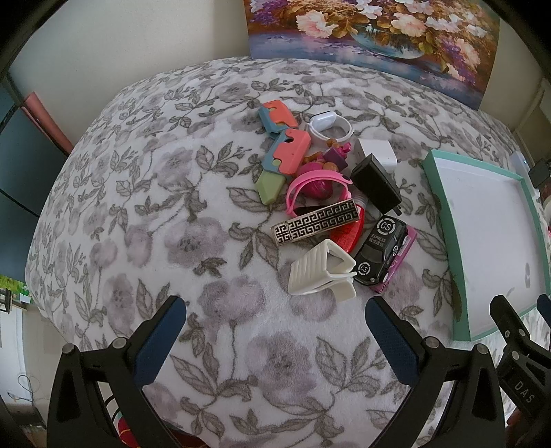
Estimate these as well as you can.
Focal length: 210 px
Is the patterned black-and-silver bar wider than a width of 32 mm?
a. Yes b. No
b.
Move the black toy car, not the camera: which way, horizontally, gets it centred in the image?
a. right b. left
b.
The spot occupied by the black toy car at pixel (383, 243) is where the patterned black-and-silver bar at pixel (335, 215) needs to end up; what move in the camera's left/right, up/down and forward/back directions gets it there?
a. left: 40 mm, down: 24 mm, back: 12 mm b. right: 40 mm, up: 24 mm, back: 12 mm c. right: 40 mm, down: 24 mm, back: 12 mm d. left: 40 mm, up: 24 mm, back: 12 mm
c.
